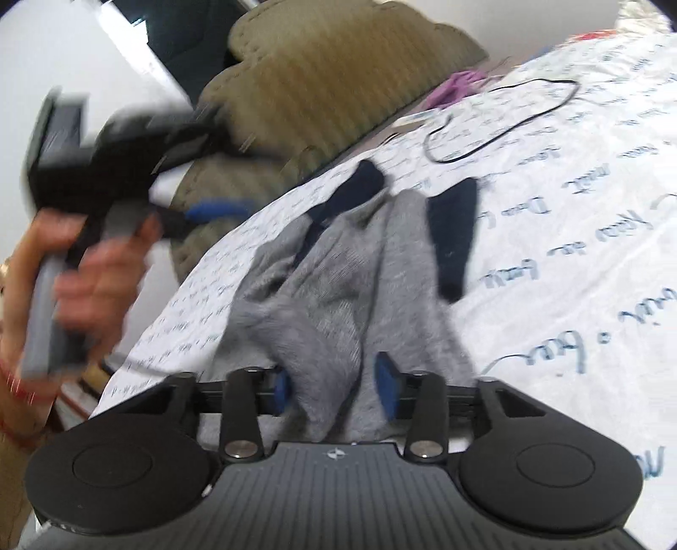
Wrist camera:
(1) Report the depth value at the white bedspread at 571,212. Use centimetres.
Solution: about 16.3 cm
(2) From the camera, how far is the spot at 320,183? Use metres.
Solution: about 0.673 m
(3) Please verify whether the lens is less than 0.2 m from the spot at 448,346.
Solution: yes
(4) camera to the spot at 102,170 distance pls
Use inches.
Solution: about 5.6 in
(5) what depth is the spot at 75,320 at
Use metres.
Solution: about 0.123 m
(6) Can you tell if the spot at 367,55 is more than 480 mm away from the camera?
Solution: yes
